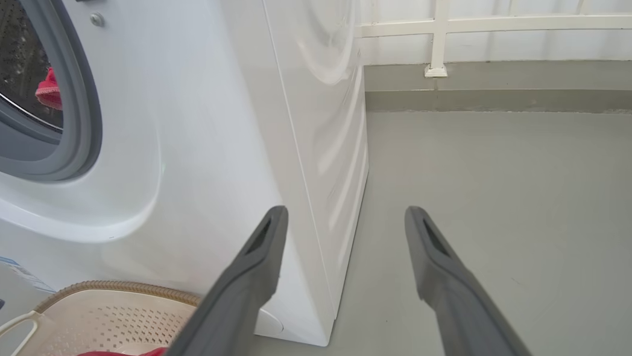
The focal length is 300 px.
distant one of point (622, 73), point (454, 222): Point (622, 73).
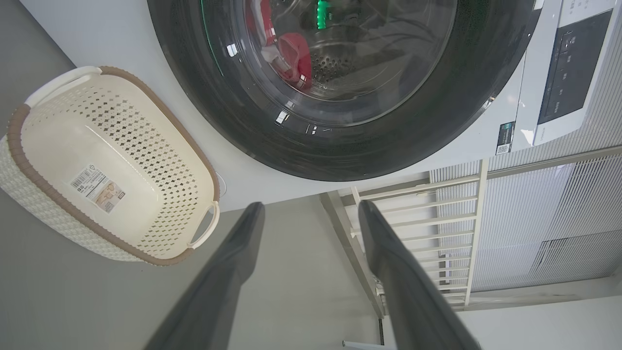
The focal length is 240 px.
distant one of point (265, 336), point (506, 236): Point (506, 236).
